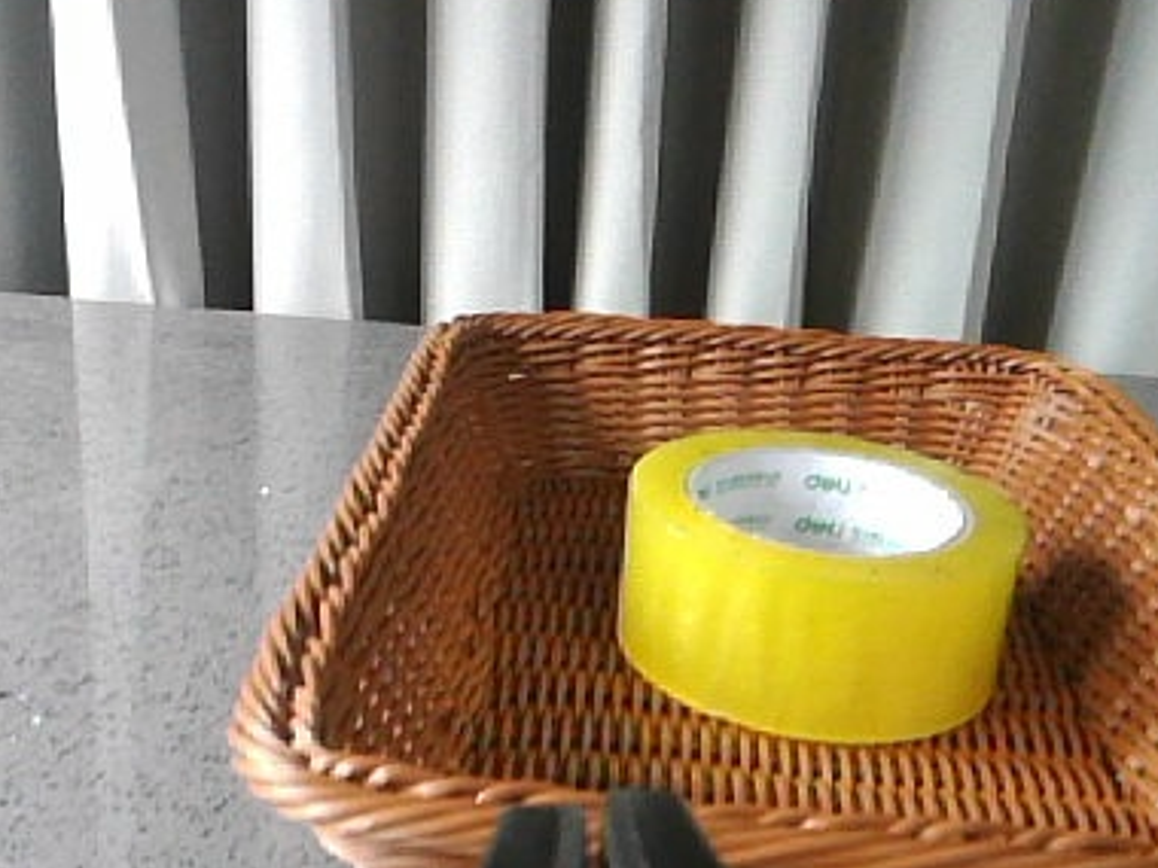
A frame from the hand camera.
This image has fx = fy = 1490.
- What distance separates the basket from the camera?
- 26.8 centimetres
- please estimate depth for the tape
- 38.1 centimetres
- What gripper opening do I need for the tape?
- 10.7 centimetres
